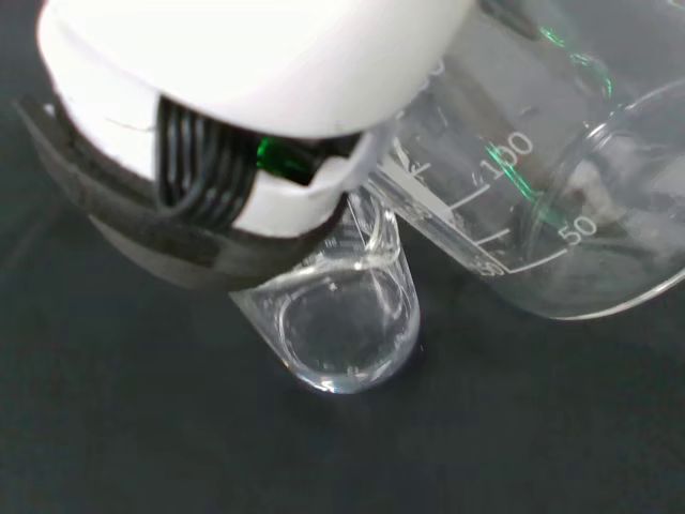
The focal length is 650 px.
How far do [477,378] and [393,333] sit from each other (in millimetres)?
40

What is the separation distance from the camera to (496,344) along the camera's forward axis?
0.882 ft

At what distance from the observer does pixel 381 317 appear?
0.285 m

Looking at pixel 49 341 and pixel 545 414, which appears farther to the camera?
pixel 49 341

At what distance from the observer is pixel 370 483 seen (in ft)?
0.825

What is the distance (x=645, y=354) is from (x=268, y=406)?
15.2cm

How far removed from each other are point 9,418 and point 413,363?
0.622 feet

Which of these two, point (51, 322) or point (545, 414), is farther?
point (51, 322)

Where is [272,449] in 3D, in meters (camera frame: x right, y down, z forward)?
(-0.030, 0.078, 0.268)

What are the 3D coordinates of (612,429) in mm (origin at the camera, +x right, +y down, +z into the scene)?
(98, 63, 241)

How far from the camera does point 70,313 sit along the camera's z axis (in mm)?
330

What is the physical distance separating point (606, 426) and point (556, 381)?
24mm

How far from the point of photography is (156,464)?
0.276 meters

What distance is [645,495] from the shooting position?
0.746 feet

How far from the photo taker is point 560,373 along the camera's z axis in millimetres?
257

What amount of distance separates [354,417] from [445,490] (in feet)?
0.150

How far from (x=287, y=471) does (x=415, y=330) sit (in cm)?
7.7

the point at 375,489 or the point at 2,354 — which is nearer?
the point at 375,489

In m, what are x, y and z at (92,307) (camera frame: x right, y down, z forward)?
(-0.126, 0.025, 0.329)

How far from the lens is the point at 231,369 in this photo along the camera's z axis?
292 mm

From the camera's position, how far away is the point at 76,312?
32.9 cm
